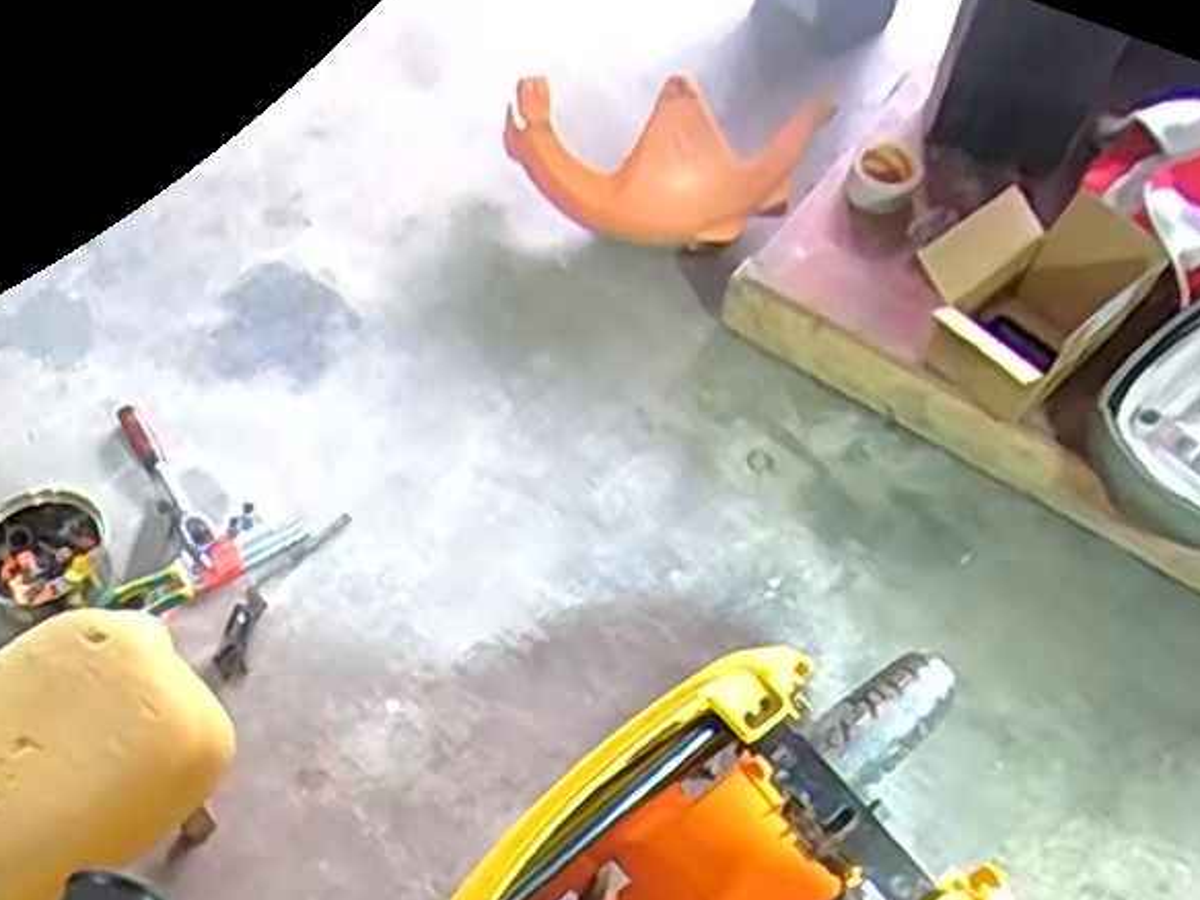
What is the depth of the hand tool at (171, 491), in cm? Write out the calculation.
Edge pixels: (127, 404), (204, 549)
True size parallel to the image plane: about 21.2 cm
Size in pixels = sqrt((204 - 127)^2 + (549 - 404)^2) = 164 px
Focal length: about 1240 px
Distance from the camera = focal length * true size / size in pixels = 1240 * 21.2 / 164 = 160.3 cm
